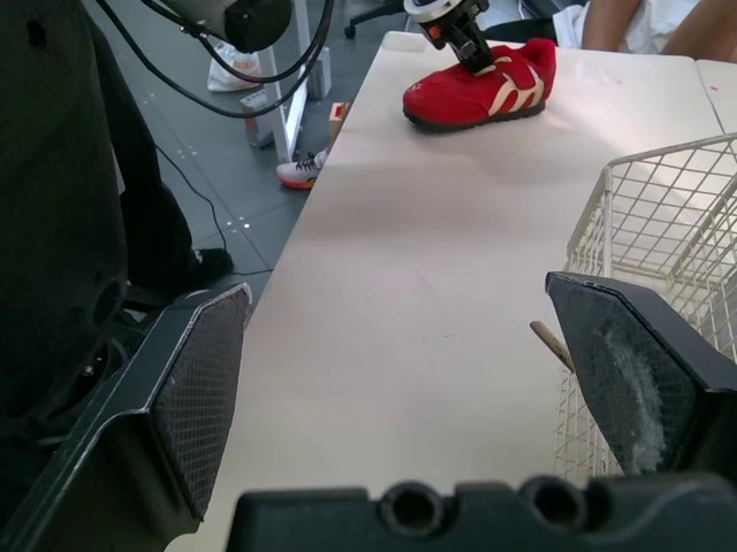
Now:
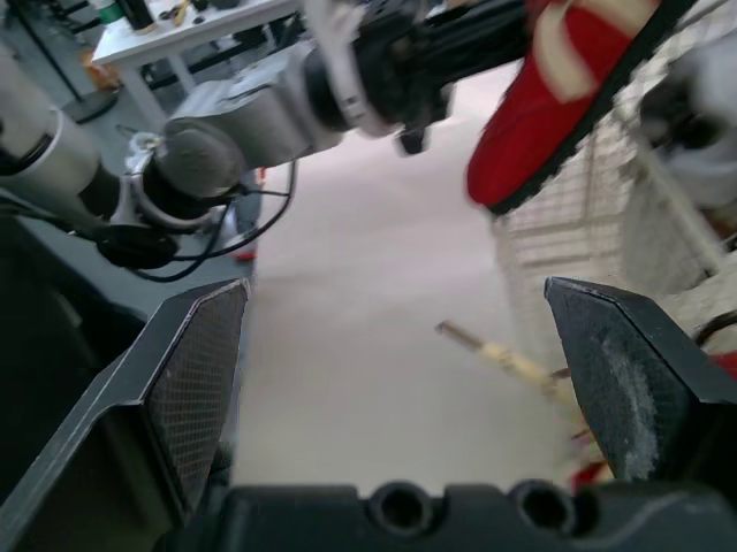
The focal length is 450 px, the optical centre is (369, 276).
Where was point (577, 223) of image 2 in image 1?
[665, 275]
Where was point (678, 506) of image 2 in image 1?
on the gripper
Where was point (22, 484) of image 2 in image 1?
on the gripper
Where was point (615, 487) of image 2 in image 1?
on the gripper
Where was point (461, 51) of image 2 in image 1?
moved
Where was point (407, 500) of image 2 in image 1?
on the gripper
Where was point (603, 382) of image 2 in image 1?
on the gripper
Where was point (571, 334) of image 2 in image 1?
on the gripper
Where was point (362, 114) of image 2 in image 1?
moved
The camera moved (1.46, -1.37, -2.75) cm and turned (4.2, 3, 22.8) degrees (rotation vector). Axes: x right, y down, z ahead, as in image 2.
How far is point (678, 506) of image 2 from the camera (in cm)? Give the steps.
Same point in image 1: it moves with the camera, so can't triangulate
Depth: about 4.7 cm
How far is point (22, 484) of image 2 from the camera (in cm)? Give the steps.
Same point in image 1: it moves with the camera, so can't triangulate
Depth: about 5.1 cm
